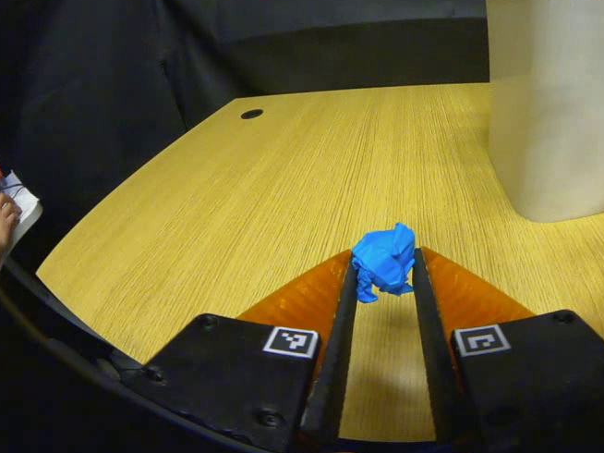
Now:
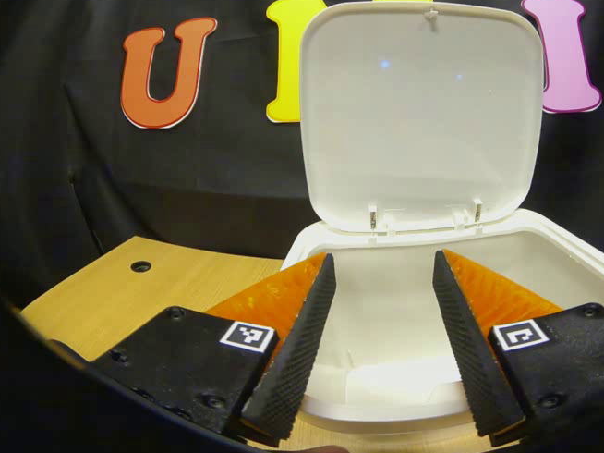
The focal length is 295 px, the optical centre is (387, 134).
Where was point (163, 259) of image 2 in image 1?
[272, 105]
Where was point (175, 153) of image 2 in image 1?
[288, 1]
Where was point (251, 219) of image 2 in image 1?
[363, 50]
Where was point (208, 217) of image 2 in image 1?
[319, 58]
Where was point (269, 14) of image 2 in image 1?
out of view
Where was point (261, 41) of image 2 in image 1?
out of view
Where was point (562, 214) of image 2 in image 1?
out of view
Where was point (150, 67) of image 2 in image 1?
out of view
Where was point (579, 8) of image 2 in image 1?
out of view
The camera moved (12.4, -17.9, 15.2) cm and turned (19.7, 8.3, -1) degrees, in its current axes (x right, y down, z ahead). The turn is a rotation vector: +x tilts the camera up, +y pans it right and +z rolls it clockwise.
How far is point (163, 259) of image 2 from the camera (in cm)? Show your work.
Same point in image 1: (272, 105)
Lens distortion: too large to triangulate
Depth ~ 44.5 cm
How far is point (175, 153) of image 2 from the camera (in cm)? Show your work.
Same point in image 1: (288, 1)
Lens distortion: too large to triangulate
Depth ~ 52.2 cm
